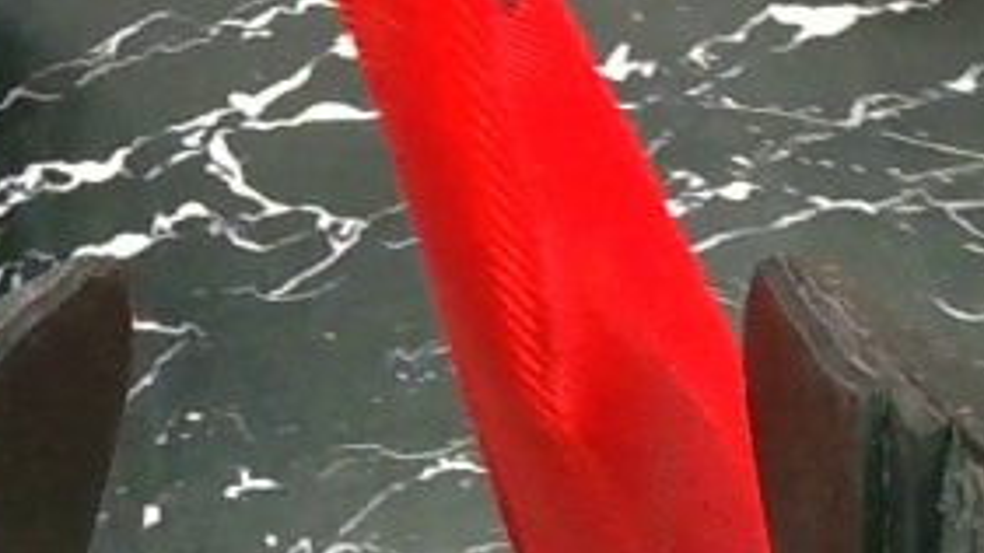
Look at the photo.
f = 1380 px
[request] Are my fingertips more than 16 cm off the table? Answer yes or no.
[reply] Yes.
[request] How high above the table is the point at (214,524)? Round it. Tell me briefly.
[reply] It's 0 cm up.
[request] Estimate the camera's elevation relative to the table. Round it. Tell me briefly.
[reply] It's 43 cm up.
